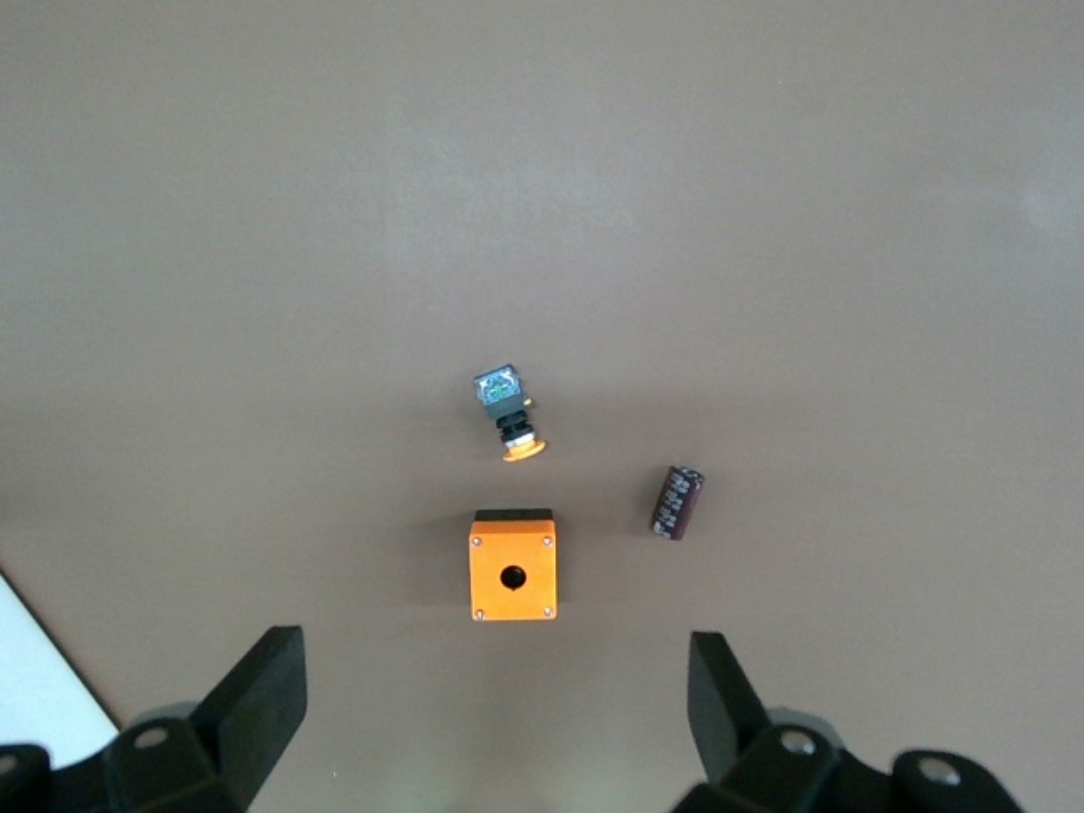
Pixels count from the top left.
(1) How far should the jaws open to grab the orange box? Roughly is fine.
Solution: 7 centimeters
